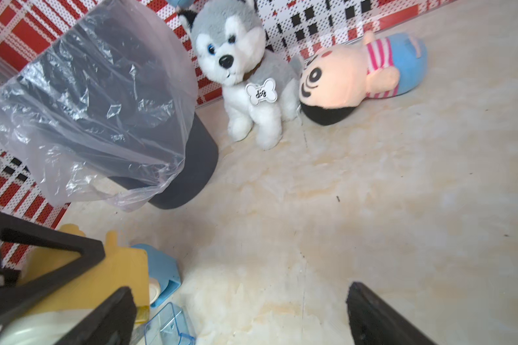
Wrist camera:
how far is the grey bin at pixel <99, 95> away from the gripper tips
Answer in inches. approx. 10.9 inches
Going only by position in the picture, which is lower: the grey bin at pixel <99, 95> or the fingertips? the fingertips
